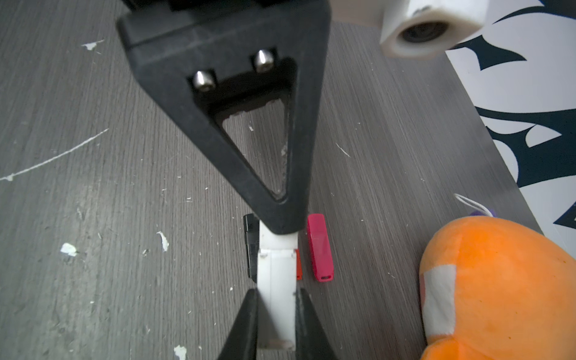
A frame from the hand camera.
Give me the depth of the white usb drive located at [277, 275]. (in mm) Roughly 91 millimetres.
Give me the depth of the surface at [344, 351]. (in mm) Roughly 176 millimetres.
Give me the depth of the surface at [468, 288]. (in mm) Roughly 160 millimetres.
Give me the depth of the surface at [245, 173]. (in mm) Roughly 80 millimetres.
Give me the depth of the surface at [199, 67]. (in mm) Roughly 66 millimetres.
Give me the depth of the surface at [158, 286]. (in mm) Roughly 149 millimetres.
